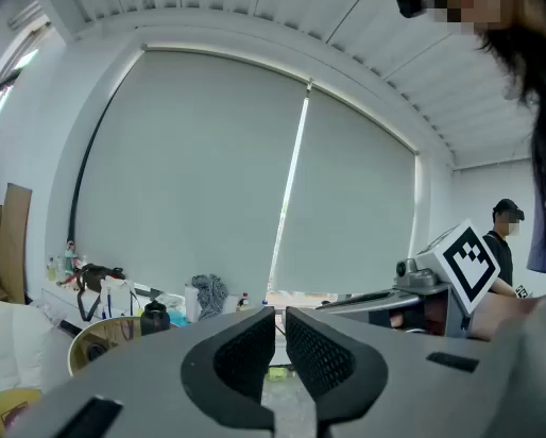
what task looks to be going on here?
Unclear, gripper isn't holding anything
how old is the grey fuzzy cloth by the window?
Can't tell from a photo
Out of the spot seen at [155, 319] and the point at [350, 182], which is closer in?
spot seen at [155, 319]
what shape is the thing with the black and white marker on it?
It's a cube with flat square faces.
